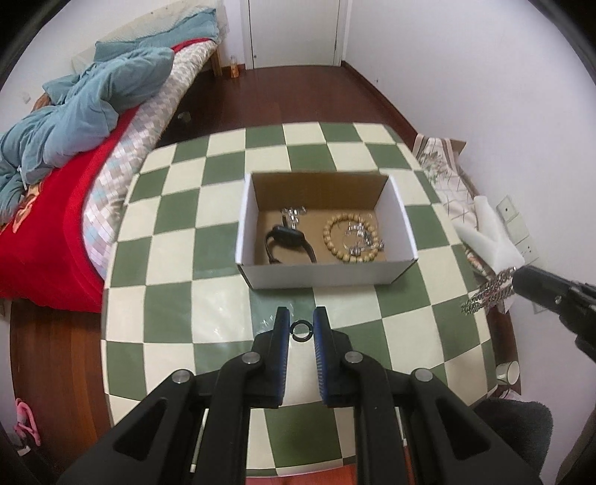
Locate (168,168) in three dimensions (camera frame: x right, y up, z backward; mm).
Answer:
(-251, 163, -365)

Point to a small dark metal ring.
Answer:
(301, 329)

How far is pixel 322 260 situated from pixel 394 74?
1527 millimetres

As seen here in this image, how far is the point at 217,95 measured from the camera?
1378 millimetres

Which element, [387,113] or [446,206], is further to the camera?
[387,113]

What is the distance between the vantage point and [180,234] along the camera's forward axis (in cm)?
30.1

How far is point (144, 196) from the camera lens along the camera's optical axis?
33.5 cm

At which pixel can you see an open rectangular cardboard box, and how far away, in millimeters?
(324, 276), 239 millimeters

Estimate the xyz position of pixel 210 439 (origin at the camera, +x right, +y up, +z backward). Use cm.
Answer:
(-2.3, -4.8, -4.1)

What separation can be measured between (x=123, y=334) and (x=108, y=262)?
12.7 cm

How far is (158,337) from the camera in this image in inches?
9.25

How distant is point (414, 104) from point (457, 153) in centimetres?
55.4

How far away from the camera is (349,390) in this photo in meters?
0.068

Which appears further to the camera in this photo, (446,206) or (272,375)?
(446,206)

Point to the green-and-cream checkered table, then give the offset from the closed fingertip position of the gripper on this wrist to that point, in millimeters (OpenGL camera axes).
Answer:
(168, 261), offset (-184, 23, -151)

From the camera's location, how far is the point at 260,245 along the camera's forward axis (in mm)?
293

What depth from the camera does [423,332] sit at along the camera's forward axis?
248 mm

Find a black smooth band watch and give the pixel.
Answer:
(289, 244)

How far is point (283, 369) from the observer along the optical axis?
7.9 cm

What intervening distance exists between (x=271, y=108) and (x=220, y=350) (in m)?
1.458
